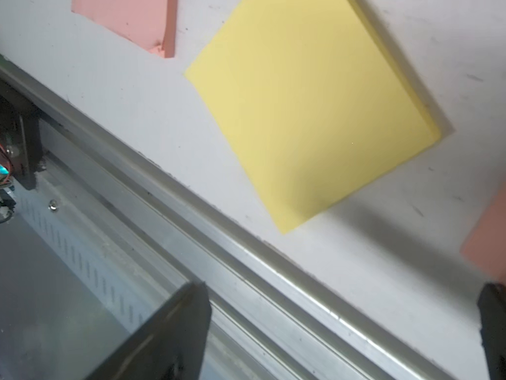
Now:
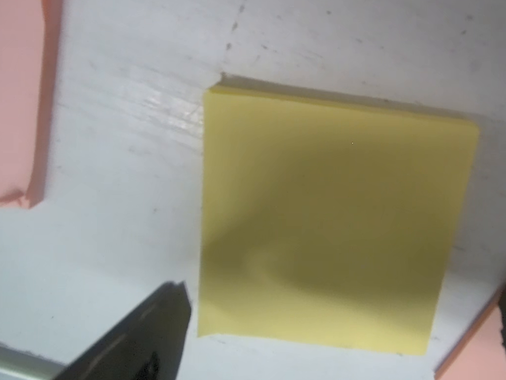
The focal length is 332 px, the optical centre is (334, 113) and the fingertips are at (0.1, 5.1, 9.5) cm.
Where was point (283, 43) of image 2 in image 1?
out of view
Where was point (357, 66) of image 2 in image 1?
out of view
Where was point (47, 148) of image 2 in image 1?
[175, 16]
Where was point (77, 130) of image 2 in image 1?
out of view
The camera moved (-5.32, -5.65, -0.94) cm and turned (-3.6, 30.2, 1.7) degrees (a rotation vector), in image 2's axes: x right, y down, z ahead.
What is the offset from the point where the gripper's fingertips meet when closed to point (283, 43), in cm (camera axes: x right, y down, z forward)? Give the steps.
In image 1: out of view, so can't triangulate
Depth by eye ≈ 9.2 cm
Right of the camera = (x - centre x) × depth / focal length = (283 - 334) × 9.2 / 332 = -1.4 cm
Down from the camera = (y - centre y) × depth / focal length = (43 - 113) × 9.2 / 332 = -1.9 cm
Offset = (right, down, depth) - fingertips = (-1.4, -1.9, 9.2) - (0.1, 5.1, 9.5) = (-1.5, -7.0, -0.3) cm
Between the fingers? no
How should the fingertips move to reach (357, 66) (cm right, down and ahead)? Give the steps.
In image 1: out of view, so can't triangulate
Depth by eye ≈ 9.4 cm
Right of the camera = (x - centre x) × depth / focal length = (357 - 334) × 9.4 / 332 = 0.7 cm
Down from the camera = (y - centre y) × depth / focal length = (66 - 113) × 9.4 / 332 = -1.3 cm
Offset = (right, down, depth) - fingertips = (0.7, -1.3, 9.4) - (0.1, 5.1, 9.5) = (0.6, -6.4, -0.1) cm
Between the fingers? no
